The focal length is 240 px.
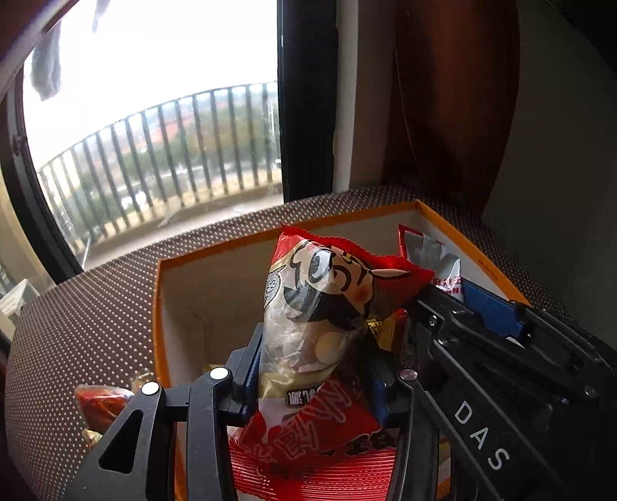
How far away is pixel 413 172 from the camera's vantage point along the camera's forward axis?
0.582 meters

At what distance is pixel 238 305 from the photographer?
28.7 cm

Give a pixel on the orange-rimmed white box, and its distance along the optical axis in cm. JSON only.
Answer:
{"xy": [216, 308], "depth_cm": 28.0}

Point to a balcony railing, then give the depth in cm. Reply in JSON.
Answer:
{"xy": [162, 153], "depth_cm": 41.2}

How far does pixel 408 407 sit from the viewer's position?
0.217ft

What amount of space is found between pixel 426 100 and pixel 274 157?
40.4 centimetres

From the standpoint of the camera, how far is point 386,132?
1.669 ft

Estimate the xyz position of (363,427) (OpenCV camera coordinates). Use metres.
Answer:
(0.022, 0.068, 0.084)

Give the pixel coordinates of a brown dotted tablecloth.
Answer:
[77, 328]

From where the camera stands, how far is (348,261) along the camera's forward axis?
99 mm

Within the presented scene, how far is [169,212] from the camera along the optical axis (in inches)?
20.39

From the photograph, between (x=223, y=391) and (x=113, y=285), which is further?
(x=113, y=285)

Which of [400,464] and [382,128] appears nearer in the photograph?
[400,464]

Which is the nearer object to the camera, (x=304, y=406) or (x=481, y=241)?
(x=304, y=406)

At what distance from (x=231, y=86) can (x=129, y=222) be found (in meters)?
0.413

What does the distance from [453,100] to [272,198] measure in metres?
0.540

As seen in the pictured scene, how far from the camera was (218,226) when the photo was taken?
16.24 inches

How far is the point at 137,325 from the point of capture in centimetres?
25.3

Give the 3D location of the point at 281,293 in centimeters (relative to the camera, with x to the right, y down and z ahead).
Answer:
(-1.3, 1.0, 10.0)

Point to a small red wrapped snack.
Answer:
(102,403)

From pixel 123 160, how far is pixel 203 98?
0.227m
